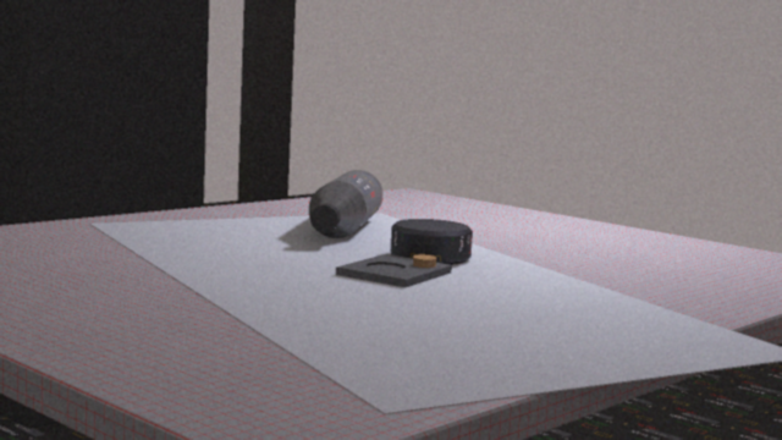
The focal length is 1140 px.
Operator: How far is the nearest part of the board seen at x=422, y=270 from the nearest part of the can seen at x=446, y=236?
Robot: 1.0 centimeters
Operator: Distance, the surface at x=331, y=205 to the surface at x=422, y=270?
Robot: 17.0 centimeters
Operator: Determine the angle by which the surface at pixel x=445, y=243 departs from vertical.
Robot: 0°
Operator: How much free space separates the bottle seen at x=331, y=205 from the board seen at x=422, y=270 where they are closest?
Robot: 7.6 centimeters
